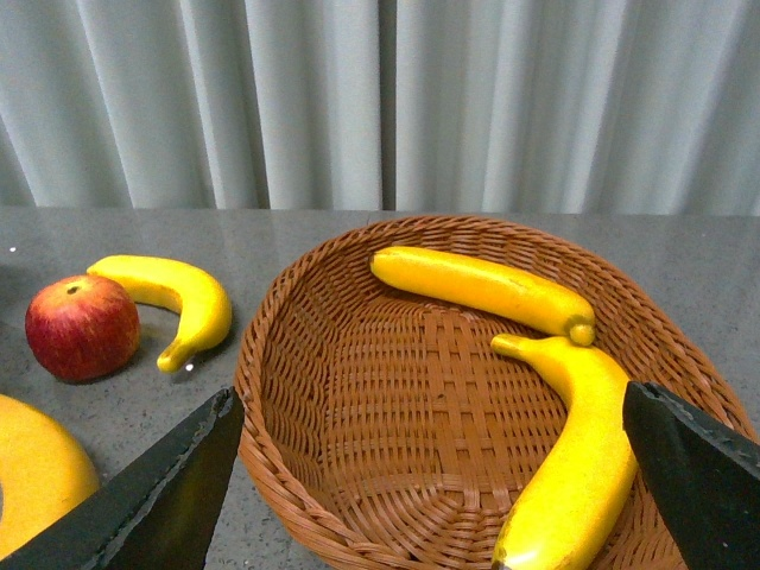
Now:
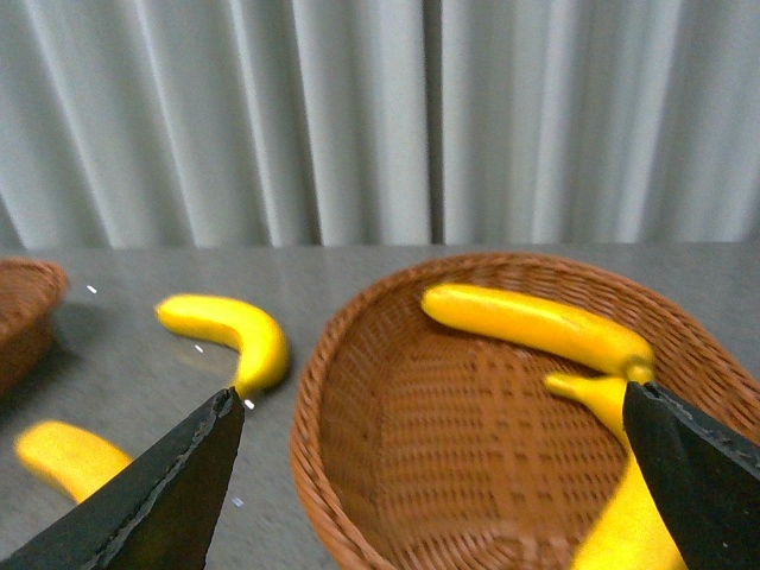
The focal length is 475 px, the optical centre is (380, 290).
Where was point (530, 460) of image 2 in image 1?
[475, 417]
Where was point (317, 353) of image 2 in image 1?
[262, 313]
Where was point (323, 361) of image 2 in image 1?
[267, 321]
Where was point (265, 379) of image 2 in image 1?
[206, 341]
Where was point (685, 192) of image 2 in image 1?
[627, 166]
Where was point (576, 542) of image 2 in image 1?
[517, 491]
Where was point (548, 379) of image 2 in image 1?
[494, 340]
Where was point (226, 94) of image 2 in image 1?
[164, 41]
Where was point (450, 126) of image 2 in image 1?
[403, 88]
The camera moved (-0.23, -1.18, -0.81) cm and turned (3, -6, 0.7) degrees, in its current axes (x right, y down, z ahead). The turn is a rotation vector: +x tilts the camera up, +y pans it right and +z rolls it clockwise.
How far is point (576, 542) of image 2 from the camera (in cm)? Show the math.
Match in image 1: (517, 491)
Lens distortion: small
Without the rotation = (517, 491) rotated by (-3, 6, -0.7) degrees = (580, 527)
Parallax in y = 527 - 542 = -15 px
Pixels from centre = 527 - 290 = 237 px
Depth = (focal length * move down - pixels from centre * move ahead) / parallax = (475 * (-1.18) - 237 * (-0.81)) / (-15) = (-560.5 - (-191.97)) / (-15) = -368.53 / (-15) = 24.6 cm
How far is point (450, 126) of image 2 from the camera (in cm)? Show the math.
Match in image 1: (403, 88)
Lens distortion: small
Without the rotation = (403, 88) rotated by (-3, 6, -0.7) degrees = (450, 114)
Parallax in y = 114 - 126 = -12 px
Pixels from centre = 114 - 290 = -176 px
Depth = (focal length * move down - pixels from centre * move ahead) / parallax = (475 * (-1.18) - (-176) * (-0.81)) / (-12) = (-560.5 - 142.56) / (-12) = -703.06 / (-12) = 58.6 cm
